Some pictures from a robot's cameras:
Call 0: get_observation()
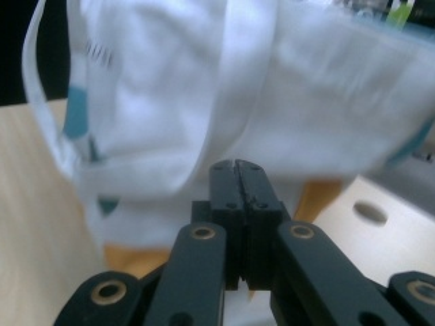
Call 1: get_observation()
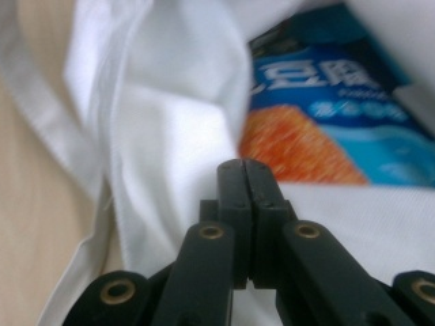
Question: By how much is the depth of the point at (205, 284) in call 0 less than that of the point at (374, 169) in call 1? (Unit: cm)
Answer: 8.6cm

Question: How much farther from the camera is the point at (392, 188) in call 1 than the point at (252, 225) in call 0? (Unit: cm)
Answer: 4.7cm

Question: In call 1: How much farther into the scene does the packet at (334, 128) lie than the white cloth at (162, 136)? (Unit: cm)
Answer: 2.2cm

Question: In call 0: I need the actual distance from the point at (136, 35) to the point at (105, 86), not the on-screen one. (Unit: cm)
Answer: 3.6cm

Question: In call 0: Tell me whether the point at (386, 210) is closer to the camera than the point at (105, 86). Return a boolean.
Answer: false

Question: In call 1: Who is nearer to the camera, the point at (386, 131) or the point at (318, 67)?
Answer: the point at (386, 131)

